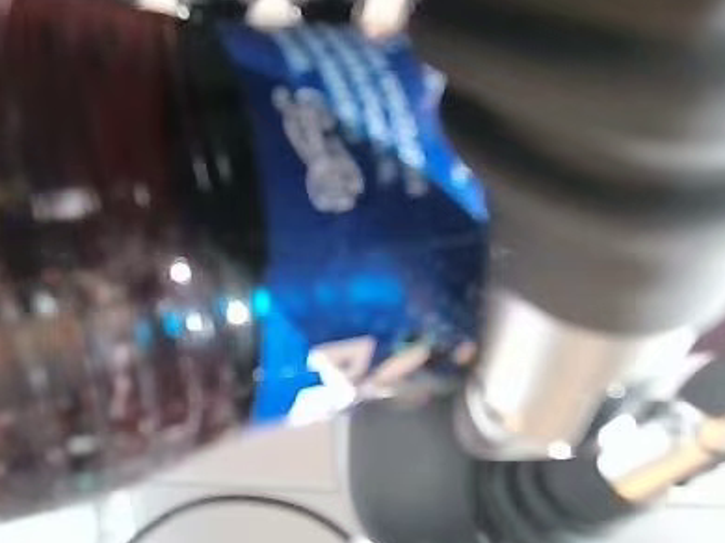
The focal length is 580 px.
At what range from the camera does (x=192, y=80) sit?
0.261ft

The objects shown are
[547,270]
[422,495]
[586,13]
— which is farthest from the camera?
[422,495]

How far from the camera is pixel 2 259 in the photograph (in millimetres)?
62

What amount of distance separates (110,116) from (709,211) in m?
0.066

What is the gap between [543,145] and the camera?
0.061m

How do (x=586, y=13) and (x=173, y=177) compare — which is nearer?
(x=586, y=13)

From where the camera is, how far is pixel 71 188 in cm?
6.7

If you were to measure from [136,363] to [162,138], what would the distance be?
0.029m

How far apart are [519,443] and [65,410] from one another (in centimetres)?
7.4

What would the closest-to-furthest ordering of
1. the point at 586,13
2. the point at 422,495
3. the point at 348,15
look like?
the point at 586,13 → the point at 348,15 → the point at 422,495

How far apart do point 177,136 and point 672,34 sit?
55 millimetres

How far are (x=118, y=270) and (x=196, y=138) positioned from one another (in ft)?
0.070

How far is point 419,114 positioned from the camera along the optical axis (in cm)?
9.1

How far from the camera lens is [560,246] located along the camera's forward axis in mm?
67

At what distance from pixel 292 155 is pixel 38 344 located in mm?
42

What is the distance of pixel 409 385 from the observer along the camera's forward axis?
10.0 centimetres

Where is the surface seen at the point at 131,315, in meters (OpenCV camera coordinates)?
(-0.029, 0.005, 0.069)

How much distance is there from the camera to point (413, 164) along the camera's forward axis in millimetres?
89

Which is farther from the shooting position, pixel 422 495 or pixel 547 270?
pixel 422 495

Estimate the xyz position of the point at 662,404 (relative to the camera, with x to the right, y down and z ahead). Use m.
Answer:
(0.093, 0.042, 0.194)

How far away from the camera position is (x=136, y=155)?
0.237 feet

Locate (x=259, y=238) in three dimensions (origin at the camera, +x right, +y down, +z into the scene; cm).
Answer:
(-1.4, -0.4, 7.9)
